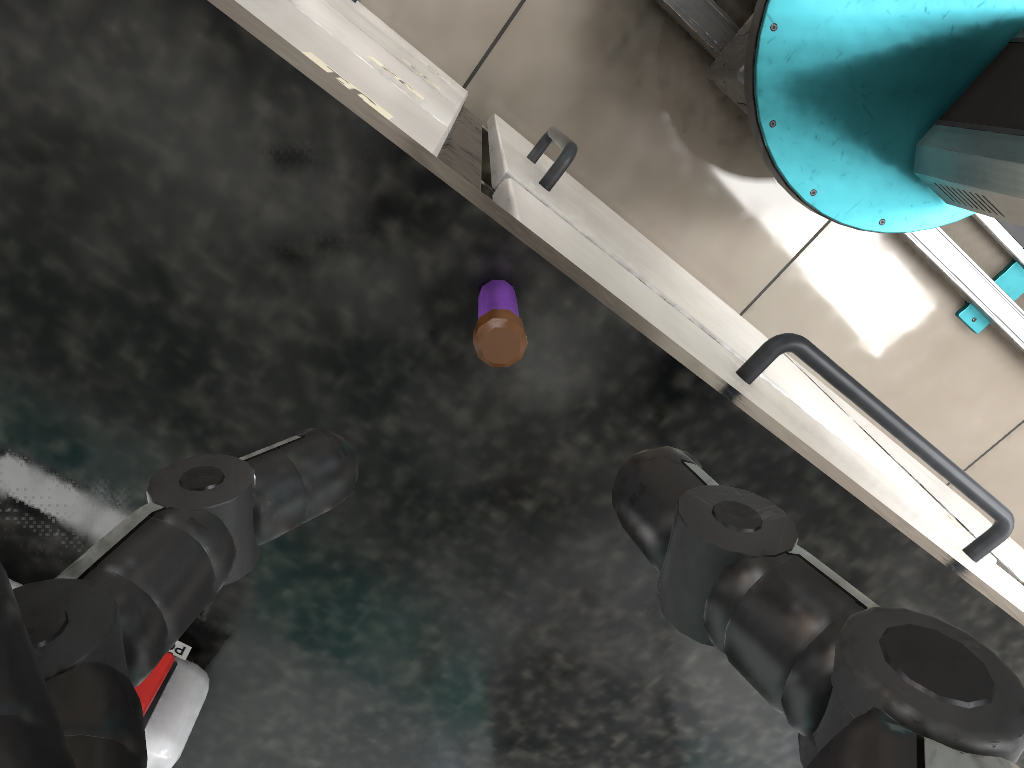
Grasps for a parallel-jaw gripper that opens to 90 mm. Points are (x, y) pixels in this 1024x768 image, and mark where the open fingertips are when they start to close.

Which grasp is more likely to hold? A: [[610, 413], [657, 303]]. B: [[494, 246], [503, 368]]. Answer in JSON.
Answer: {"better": "B", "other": "misses"}

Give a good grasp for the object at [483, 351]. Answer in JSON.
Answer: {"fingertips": [[440, 313], [554, 306]]}

